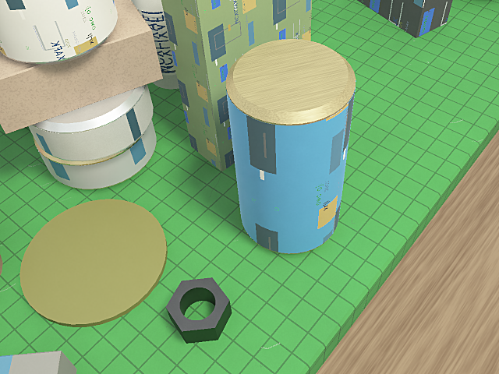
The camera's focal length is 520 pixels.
**How far is the nut located at x=192, y=296 from where the picture was taken? I need it in centimeters.**
31.4 cm

**If you measured straight from the nut located at x=192, y=296 to the point at x=121, y=149 with a ruler, what would you get? I need it in centimeters.**
11.1 cm

**What distance is there between the coaster located at x=93, y=262 and the can located at x=290, y=141? I need it in centimeters.**
16.3 cm

**what depth is the coaster located at x=93, y=262 at
I need it in centimeters.**
33.8 cm

**closest to cam between the point at x=241, y=276 and the can located at x=290, y=141?**
The can located at x=290, y=141

**How far into the scene is the point at x=356, y=66, counting from the camera? I need it in centimeters.**
45.6 cm

